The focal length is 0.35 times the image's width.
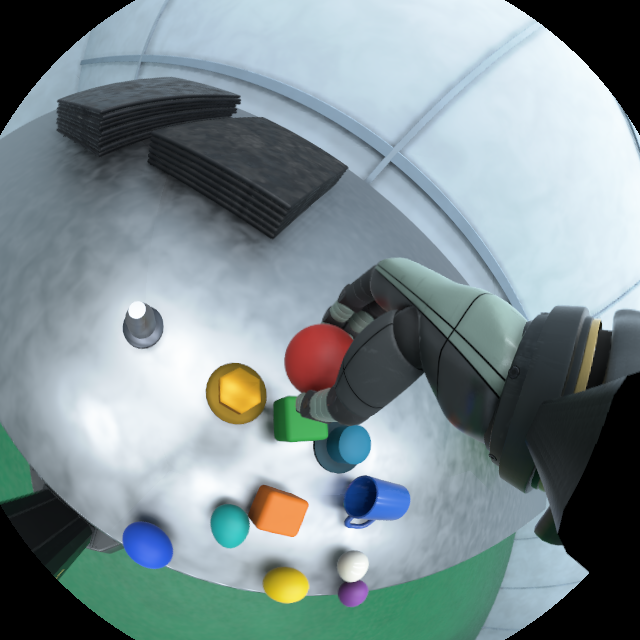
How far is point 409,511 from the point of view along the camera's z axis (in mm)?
342

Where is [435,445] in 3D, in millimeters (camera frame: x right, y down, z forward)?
(308, 335, 473)

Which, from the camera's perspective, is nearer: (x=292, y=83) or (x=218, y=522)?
(x=218, y=522)

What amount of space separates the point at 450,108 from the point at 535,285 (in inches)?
55.88

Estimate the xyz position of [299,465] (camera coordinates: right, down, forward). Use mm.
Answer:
(-32, 230, 300)

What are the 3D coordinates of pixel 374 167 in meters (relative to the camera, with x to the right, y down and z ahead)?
(0.330, -0.925, 1.104)

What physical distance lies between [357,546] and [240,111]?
75.75 inches

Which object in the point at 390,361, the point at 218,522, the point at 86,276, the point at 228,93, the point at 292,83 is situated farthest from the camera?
the point at 292,83

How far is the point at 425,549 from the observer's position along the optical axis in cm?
29.8

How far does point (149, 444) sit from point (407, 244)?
112.4 centimetres

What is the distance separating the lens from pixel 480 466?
0.55 metres

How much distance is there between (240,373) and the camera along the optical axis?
0.29 metres

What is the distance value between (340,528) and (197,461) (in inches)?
10.57

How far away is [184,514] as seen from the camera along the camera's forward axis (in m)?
0.18

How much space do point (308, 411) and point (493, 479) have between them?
106.0cm

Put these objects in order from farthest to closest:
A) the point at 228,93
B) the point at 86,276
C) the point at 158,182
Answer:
the point at 228,93, the point at 158,182, the point at 86,276

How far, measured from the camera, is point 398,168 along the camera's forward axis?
3.474 ft

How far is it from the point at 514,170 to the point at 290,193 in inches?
55.09

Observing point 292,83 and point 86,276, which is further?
point 292,83

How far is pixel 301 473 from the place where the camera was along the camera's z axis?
29.4 cm

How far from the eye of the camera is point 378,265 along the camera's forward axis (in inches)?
5.59

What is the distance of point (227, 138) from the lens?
0.44 m

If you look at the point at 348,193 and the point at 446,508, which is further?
the point at 348,193
